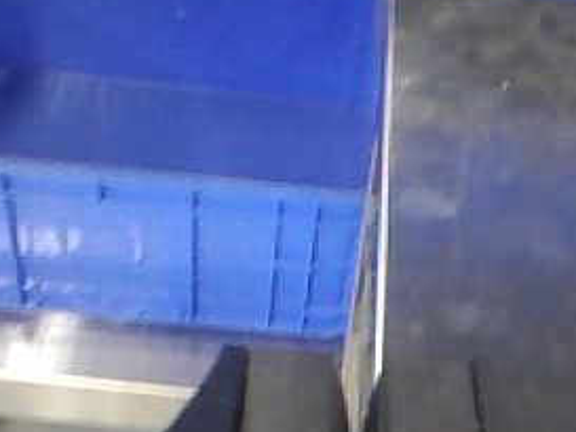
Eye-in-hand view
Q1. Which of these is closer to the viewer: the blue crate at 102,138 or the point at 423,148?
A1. the point at 423,148

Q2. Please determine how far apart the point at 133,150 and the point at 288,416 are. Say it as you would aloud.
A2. thirty-seven inches

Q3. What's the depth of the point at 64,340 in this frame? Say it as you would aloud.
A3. thirty-four inches

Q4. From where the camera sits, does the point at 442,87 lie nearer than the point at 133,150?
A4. yes

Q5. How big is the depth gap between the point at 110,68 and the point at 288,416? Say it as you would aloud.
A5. forty inches

